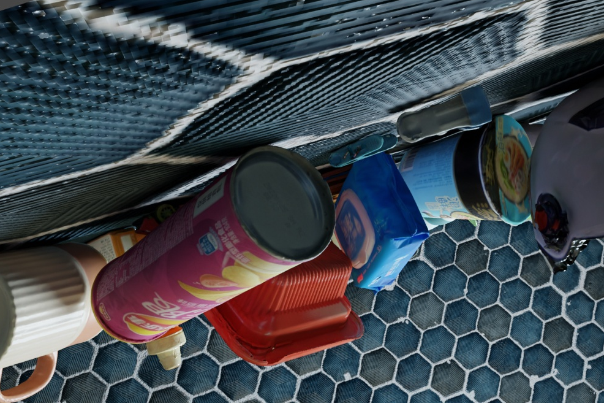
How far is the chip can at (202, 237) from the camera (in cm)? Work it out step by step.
Edge pixels: (91, 302), (326, 181)
Physical size parallel to the image plane ≈ 17.6 cm
Size in pixels = sqrt((326 - 91)^2 + (302 - 181)^2) = 264 px
Focal length ≈ 560 px
Distance = focal length * physical size / size in pixels = 560 * 17.6 / 264 = 37.3 cm
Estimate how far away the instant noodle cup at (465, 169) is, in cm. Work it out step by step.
Edge pixels: (398, 169), (529, 169)
Physical size parallel to the image plane ≈ 14.0 cm
Size in pixels = 529 - 398 = 131 px
Distance = focal length * physical size / size in pixels = 560 * 14.0 / 131 = 59.8 cm
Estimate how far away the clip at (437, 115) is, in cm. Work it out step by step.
Edge pixels: (399, 136), (488, 100)
Physical size parallel to the image plane ≈ 6.0 cm
Size in pixels = sqrt((488 - 399)^2 + (136 - 100)^2) = 96 px
Distance = focal length * physical size / size in pixels = 560 * 6.0 / 96 = 35.0 cm
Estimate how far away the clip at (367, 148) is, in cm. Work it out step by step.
Edge pixels: (328, 161), (396, 136)
Physical size parallel to the image plane ≈ 5.5 cm
Size in pixels = sqrt((396 - 328)^2 + (161 - 136)^2) = 72 px
Distance = focal length * physical size / size in pixels = 560 * 5.5 / 72 = 42.8 cm
